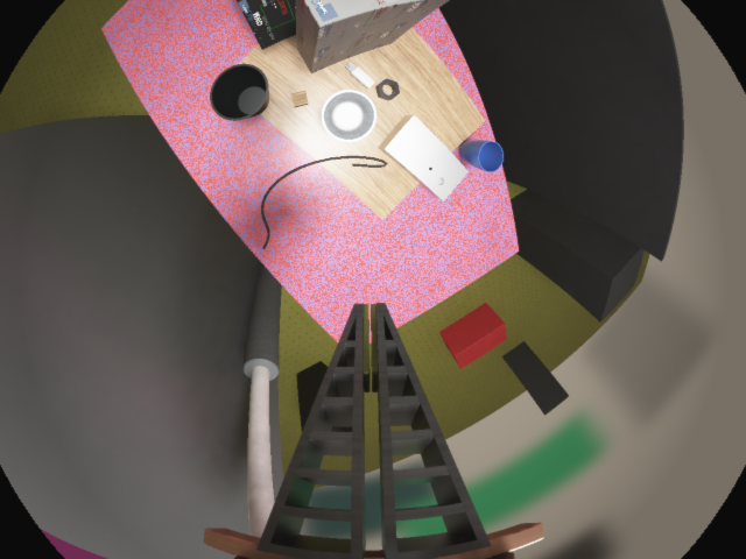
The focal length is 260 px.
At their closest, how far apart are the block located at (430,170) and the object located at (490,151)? 1.2 centimetres
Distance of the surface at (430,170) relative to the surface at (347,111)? 16.3 centimetres
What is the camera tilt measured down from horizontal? 54°
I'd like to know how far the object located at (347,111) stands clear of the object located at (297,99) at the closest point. 2.3 centimetres
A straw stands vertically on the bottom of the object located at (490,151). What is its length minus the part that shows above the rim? 6.9 centimetres
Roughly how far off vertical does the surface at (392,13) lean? 0°
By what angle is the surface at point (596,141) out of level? 90°
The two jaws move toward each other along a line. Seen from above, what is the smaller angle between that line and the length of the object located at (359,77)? 44°
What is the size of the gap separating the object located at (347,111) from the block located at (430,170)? 3.1 centimetres
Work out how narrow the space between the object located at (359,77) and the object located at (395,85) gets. 0.6 centimetres
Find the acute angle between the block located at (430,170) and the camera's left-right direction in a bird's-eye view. 39°
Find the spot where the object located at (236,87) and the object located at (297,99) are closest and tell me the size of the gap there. 3.2 centimetres
